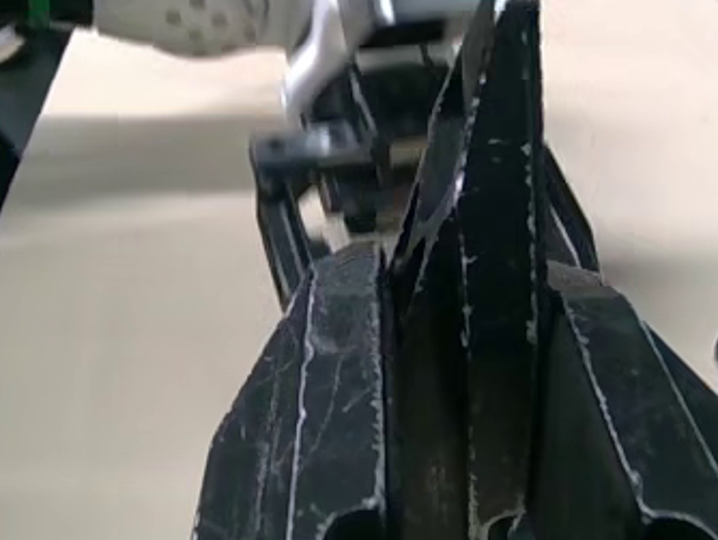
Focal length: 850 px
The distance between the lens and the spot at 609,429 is 6 cm.
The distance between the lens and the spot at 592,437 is 7 cm.
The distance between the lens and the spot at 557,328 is 8 cm.
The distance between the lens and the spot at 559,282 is 8 cm.
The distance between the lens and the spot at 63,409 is 26 cm.
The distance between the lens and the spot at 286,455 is 6 cm.
